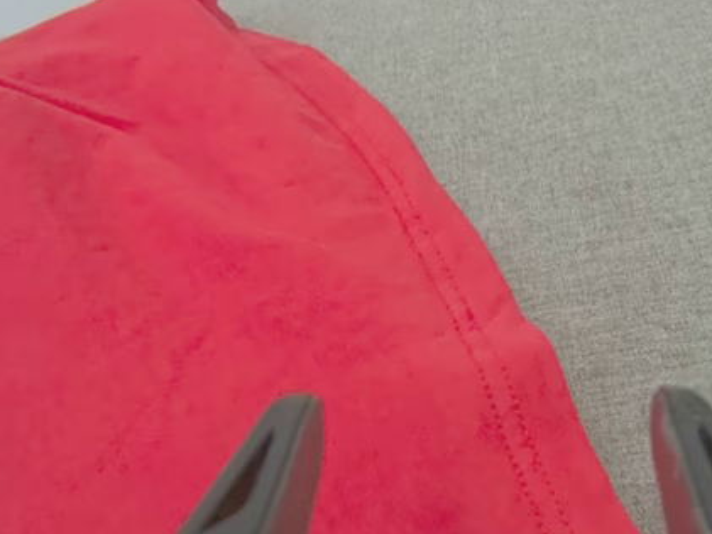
**depth from camera for the spot at x=415, y=436
A) 18 cm B) 10 cm C) 32 cm**
A) 18 cm

**Estimate how far from the lens the spot at x=433, y=279 is.
A) 21 cm B) 14 cm**
A) 21 cm

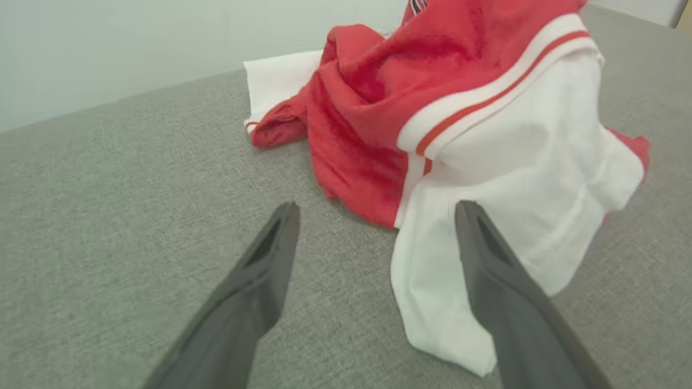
**depth from camera for the spot at x=575, y=186
A) 6 cm B) 12 cm**
B) 12 cm

**Estimate how far from the lens the spot at x=145, y=127 is.
A) 26 cm B) 54 cm**
A) 26 cm

